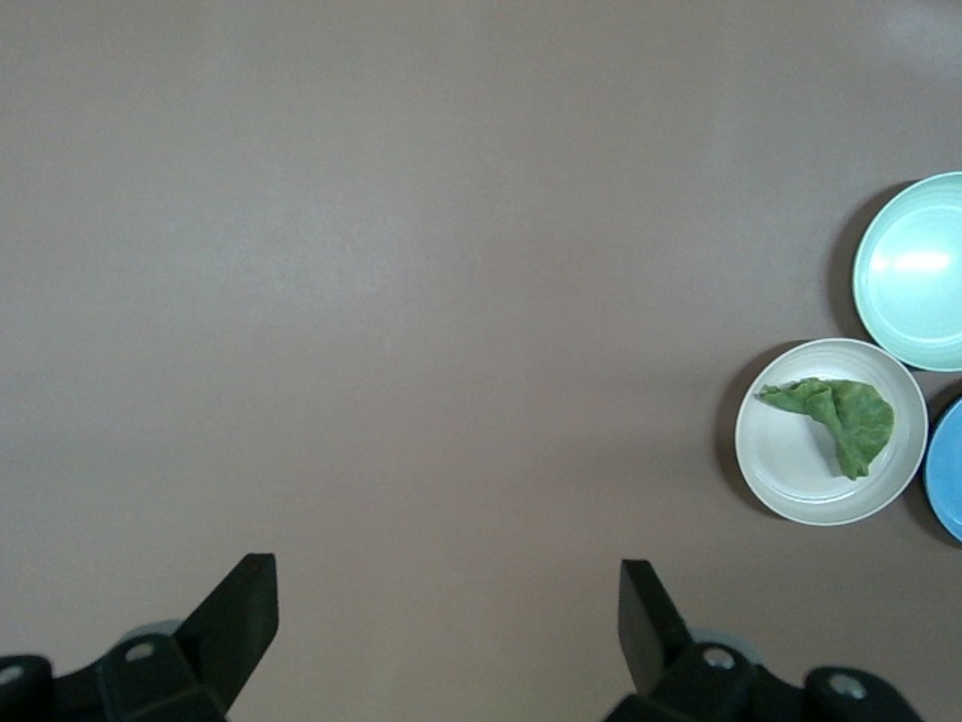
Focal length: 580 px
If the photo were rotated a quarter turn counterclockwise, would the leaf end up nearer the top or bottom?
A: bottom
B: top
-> B
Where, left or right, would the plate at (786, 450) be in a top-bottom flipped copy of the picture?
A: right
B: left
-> A
